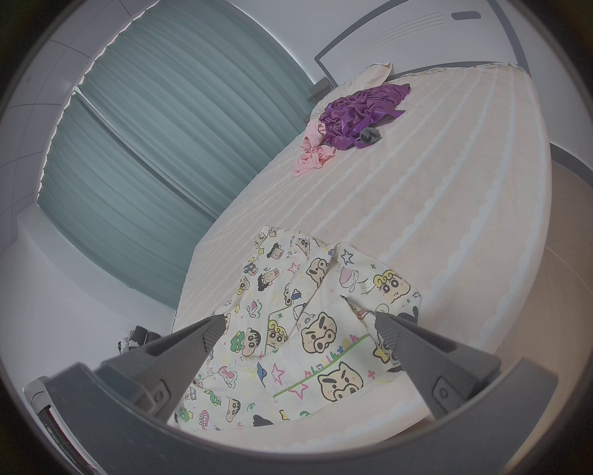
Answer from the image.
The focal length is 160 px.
(1) What's the distance between pixel [163, 294] and pixel [318, 197] in millimetres? Leave out the unit.
Solution: 2662
(2) please estimate depth for pixel [252, 285]
(Unit: millimetres) Leave out the unit.
Solution: 367
(3) How far off is pixel [288, 370] from pixel [252, 285] in millimetres? Leave out the unit.
Solution: 230
(4) I want to know how far pixel [288, 370] is from the camera. (Unit: millimetres) Leave out the unit.
Solution: 164
